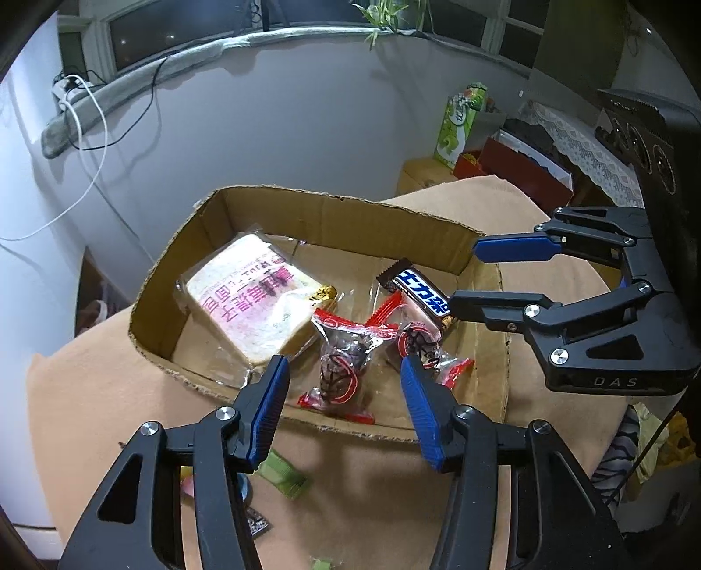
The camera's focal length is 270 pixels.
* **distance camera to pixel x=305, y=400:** 18.2 cm
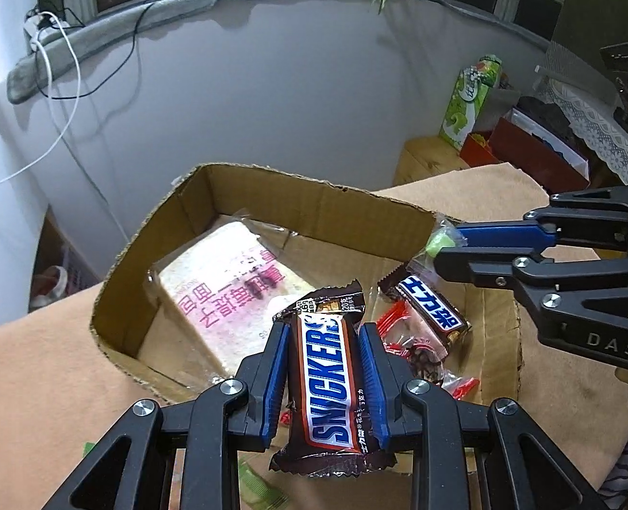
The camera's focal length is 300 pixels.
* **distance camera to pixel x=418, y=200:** 30.2 cm
